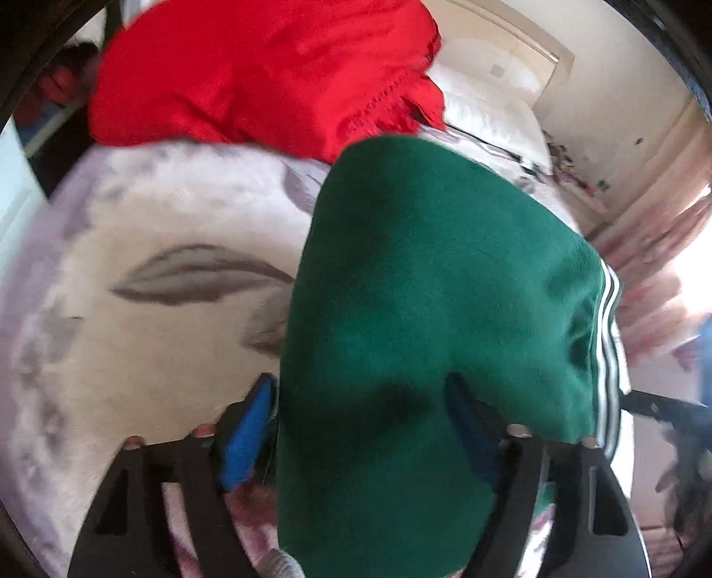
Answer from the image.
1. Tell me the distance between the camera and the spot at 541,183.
About 65.6 cm from the camera.
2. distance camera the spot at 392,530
7.6 cm or so.
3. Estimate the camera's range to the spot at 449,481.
Approximately 8.7 cm.
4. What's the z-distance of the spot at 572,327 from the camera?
14.6 cm, roughly.
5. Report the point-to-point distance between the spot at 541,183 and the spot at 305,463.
About 91.9 cm apart.
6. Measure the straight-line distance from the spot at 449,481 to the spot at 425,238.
Straight line: 10.3 cm.
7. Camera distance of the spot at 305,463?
It's roughly 9.4 cm from the lens.
